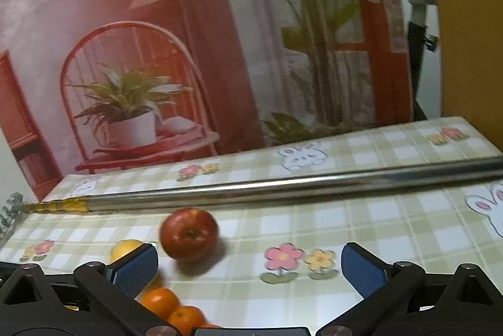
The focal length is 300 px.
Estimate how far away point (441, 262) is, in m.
0.241
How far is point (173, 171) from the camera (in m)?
0.547
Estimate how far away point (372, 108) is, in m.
0.674
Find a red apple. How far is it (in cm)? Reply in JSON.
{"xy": [188, 234], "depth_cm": 31.0}
